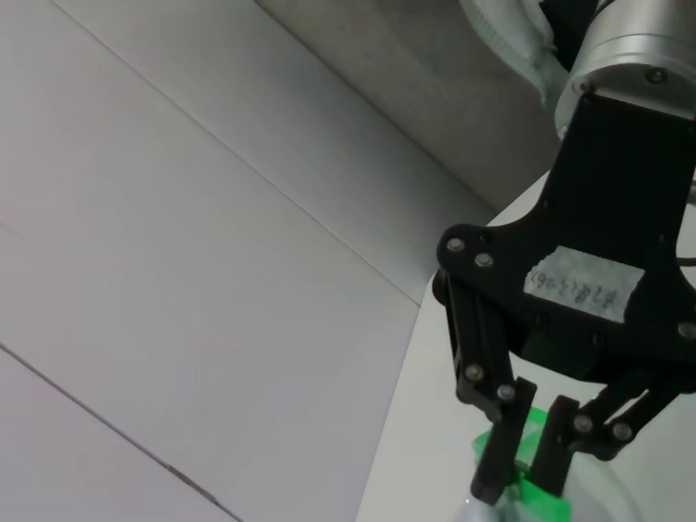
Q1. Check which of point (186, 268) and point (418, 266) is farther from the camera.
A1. Point (418, 266)

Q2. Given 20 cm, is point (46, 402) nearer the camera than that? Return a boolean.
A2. False

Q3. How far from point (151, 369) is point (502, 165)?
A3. 71.4 cm

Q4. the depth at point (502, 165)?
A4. 107.4 cm

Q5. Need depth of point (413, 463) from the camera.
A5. 54.9 cm

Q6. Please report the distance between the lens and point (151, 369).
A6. 55.0 cm

